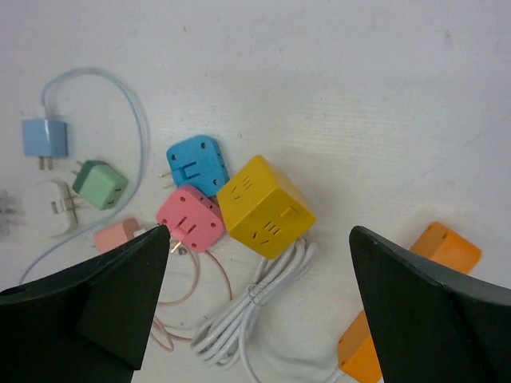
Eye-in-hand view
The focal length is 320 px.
If a tape measure were stretched from the orange USB plug block located at (439, 243) to the pink plug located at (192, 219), which way would it unroll in the image, left or right?
a) left b) right
a)
Splitting the photo down the middle, which half would be safe to throw away if the orange USB plug block located at (439, 243) is needed, right or left?
a) left b) right
a)
